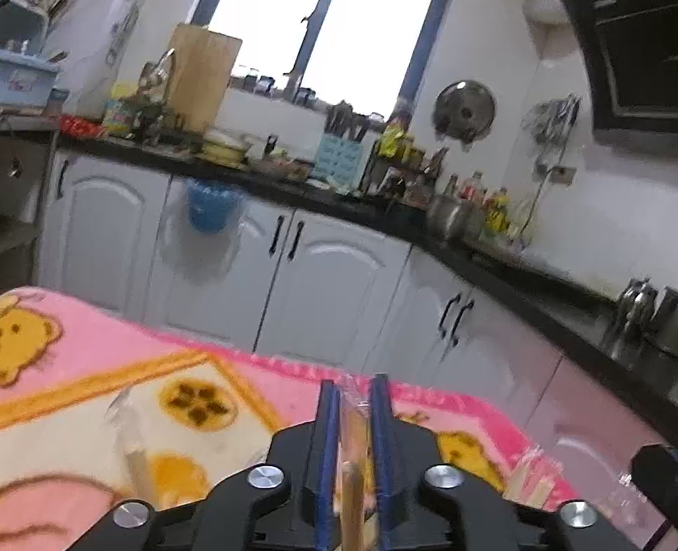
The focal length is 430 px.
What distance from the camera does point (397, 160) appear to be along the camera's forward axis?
1805 millimetres

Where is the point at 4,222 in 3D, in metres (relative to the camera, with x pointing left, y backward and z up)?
(1.096, -1.098, 0.186)

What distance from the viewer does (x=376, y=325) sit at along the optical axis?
4.934 ft

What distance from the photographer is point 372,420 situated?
0.324 ft

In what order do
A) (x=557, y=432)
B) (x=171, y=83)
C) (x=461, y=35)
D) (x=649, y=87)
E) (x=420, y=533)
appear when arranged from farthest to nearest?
(x=461, y=35), (x=171, y=83), (x=649, y=87), (x=557, y=432), (x=420, y=533)

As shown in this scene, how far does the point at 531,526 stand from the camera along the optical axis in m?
0.065

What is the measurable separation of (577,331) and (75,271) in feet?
4.778

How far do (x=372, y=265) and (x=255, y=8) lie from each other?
1.363 meters

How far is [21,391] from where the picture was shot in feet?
1.110

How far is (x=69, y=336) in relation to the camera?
1.524 feet

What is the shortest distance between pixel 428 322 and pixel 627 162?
3.027 feet

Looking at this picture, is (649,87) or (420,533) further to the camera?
(649,87)

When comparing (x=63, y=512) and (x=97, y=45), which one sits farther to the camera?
(x=97, y=45)

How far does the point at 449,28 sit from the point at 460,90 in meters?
0.356

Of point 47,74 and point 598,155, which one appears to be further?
point 598,155

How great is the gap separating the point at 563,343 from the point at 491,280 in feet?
0.972

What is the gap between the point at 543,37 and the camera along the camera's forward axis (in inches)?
72.26

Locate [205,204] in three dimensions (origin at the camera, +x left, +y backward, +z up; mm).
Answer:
(393, -1221, 211)

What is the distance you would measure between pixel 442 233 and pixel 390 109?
2.580 feet

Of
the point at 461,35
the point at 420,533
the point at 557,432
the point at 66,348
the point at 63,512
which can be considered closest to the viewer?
the point at 420,533

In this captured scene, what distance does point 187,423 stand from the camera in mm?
406

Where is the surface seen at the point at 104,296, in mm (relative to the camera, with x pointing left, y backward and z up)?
(807, -1335, -67)

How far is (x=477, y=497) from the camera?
0.221ft
